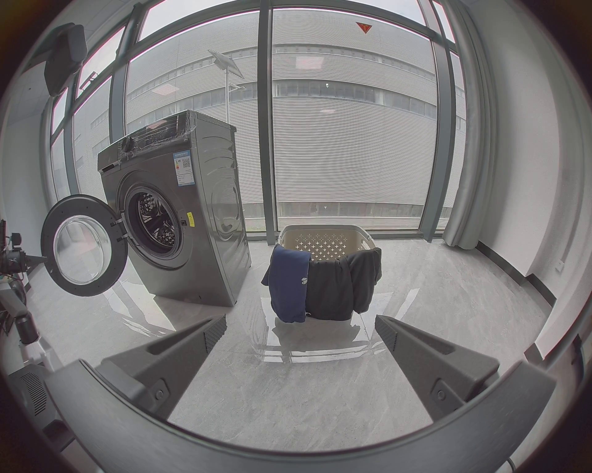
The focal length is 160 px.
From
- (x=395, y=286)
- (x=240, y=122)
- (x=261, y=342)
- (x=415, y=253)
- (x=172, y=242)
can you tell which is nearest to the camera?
(x=261, y=342)

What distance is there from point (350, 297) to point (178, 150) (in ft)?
2.551

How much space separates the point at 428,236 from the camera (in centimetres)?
128.1

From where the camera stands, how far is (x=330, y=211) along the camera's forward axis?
133.7 cm

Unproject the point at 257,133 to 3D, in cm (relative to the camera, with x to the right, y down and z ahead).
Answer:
(-28.1, -74.2, 102.0)

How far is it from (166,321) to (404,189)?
1.943 metres

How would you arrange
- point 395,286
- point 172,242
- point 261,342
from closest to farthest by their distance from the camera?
1. point 261,342
2. point 172,242
3. point 395,286

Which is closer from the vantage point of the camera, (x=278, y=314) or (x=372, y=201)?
(x=278, y=314)

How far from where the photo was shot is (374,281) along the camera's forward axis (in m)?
0.558

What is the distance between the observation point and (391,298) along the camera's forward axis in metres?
0.758

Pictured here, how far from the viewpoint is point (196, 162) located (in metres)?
0.429

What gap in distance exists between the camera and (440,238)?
4.461 feet

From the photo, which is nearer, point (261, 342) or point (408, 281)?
point (261, 342)

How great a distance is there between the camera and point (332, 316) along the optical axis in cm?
60.8

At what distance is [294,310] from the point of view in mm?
581

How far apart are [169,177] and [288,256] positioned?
19.22 inches

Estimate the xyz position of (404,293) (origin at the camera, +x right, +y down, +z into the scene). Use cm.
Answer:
(61.6, 32.5, 77.7)

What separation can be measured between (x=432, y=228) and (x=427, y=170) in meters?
0.543

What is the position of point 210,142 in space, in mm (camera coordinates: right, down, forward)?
(-314, -345, 493)

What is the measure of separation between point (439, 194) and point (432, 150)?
400 mm

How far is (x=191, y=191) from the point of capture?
45.4 centimetres

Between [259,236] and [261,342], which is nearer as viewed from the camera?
[261,342]

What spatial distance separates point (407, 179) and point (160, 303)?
6.673 feet
